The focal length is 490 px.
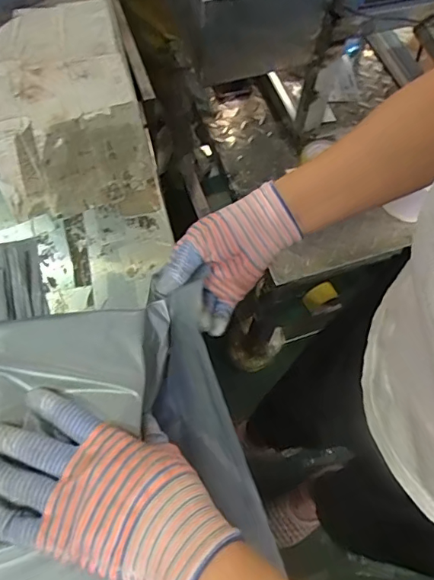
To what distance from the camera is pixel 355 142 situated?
39.9 cm

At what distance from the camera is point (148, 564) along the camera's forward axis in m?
0.293

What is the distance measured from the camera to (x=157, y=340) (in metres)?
0.417

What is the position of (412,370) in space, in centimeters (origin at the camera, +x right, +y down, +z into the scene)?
(11.6, 4.6, 29.3)

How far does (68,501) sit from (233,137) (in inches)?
33.26

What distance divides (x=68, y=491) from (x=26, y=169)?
0.405 meters

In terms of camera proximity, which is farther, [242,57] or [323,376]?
[323,376]

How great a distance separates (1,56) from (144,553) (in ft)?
2.160

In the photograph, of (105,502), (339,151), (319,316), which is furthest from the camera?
(319,316)

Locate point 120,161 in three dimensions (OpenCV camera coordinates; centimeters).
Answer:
(-11.9, -16.1, 59.2)

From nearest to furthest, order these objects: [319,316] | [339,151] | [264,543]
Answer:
[264,543]
[339,151]
[319,316]

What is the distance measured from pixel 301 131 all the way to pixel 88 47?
0.438 metres

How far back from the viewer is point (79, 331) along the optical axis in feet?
1.256

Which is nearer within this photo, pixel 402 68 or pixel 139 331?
pixel 139 331

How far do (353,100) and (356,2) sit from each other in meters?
0.389

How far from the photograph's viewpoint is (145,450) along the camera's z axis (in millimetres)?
331

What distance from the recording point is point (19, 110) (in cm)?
62.2

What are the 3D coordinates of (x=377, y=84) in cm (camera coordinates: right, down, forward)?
(37.6, -48.6, 112.1)

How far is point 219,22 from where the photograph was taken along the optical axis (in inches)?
27.79

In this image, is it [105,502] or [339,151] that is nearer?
[105,502]

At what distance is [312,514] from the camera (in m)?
1.144

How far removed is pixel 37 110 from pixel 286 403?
79.1cm

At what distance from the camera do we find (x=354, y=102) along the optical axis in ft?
3.556
